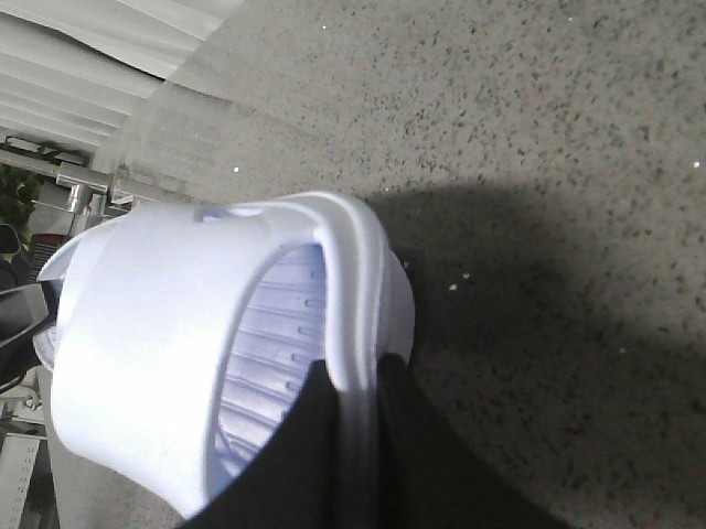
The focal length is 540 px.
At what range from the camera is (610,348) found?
0.14 m

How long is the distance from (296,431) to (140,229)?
102 mm

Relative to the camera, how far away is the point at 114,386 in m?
0.14

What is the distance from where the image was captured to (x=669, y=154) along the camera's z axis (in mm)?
139

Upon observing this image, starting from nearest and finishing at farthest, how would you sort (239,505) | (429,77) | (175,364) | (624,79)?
(239,505) → (175,364) → (624,79) → (429,77)

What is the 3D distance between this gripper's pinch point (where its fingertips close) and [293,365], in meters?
0.04

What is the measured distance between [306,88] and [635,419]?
28.4cm

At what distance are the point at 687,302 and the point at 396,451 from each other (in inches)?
3.45

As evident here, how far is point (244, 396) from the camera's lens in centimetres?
16.2

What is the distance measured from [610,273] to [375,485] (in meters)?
0.09

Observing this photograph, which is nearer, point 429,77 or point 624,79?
point 624,79

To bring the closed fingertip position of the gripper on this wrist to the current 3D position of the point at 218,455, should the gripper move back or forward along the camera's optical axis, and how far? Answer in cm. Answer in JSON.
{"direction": "forward", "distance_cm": 3.4}

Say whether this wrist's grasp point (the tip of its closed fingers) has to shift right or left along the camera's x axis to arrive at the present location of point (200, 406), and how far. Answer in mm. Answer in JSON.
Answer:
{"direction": "left", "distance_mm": 37}

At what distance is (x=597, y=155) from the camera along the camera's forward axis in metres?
0.16

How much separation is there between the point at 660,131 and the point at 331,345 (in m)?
0.10

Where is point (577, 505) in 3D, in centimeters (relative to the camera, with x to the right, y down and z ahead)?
(5.5, 6.3, 13.7)

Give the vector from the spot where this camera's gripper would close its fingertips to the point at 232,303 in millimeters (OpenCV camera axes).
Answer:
(-30, -20, 10)

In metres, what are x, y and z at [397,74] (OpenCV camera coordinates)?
(0.019, -0.086, 0.261)

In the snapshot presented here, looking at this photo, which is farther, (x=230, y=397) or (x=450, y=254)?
(x=450, y=254)

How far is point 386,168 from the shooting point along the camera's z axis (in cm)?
24.8

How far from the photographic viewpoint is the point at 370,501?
95 millimetres

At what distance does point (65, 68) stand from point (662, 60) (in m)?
0.91

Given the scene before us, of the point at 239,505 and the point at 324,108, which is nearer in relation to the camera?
the point at 239,505

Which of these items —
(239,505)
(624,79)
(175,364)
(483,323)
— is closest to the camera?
(239,505)

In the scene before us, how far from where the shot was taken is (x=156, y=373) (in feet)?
0.45

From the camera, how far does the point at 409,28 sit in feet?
0.86

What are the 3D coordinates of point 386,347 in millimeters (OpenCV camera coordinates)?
(6, 20, 113)
